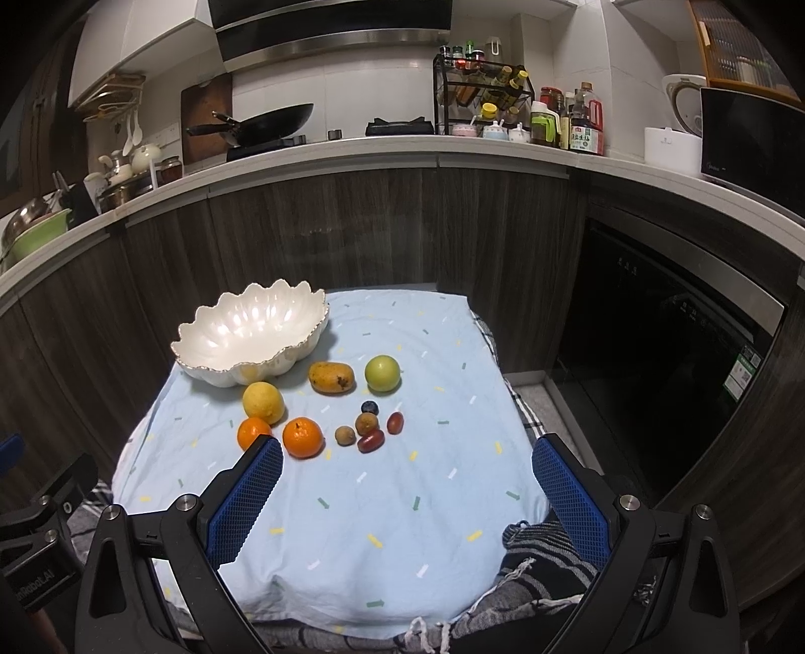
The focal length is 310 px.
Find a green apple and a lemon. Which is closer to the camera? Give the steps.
Green apple: at (381, 371), depth ≈ 39.4 cm
Lemon: at (264, 403), depth ≈ 34.2 cm
Comparison: 34.2 < 39.4
Answer: lemon
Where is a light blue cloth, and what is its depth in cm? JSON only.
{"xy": [358, 544], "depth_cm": 23.9}
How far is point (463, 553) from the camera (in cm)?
23.0
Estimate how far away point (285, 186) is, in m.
0.627
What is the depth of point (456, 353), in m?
0.467
